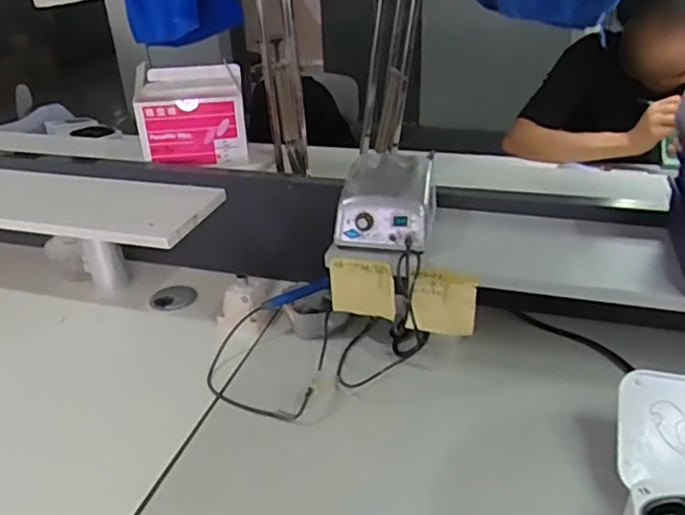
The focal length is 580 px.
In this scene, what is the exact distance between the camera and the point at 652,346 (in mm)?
805

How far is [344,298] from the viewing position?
2.215 feet

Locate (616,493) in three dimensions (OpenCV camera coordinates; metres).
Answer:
(0.242, 0.209, 0.516)

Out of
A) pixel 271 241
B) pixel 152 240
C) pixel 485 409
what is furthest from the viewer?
pixel 271 241

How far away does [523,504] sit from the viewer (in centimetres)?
54.2

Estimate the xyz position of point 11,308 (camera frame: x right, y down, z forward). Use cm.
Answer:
(-48.0, 7.4, 84.7)

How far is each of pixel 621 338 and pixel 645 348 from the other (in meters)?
0.033

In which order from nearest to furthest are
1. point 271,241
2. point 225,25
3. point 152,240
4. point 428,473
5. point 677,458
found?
point 677,458 < point 428,473 < point 152,240 < point 271,241 < point 225,25

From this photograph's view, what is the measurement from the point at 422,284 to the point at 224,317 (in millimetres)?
282

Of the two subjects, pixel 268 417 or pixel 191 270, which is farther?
pixel 191 270

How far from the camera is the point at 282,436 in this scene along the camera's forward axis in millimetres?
603

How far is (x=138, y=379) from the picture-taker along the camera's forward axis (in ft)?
2.363

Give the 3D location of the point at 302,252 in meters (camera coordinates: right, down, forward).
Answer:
(-0.060, -0.007, 0.865)

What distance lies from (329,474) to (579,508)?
9.20 inches

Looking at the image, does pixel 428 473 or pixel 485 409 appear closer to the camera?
pixel 428 473

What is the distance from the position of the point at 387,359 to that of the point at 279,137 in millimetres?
442

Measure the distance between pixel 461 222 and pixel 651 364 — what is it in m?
0.360

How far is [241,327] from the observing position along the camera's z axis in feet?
2.485

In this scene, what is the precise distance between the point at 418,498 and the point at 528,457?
0.399 feet

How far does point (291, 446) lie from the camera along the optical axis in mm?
597

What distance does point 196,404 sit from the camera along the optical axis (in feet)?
2.232

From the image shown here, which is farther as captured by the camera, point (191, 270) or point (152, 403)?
point (191, 270)

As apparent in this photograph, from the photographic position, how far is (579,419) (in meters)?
0.624
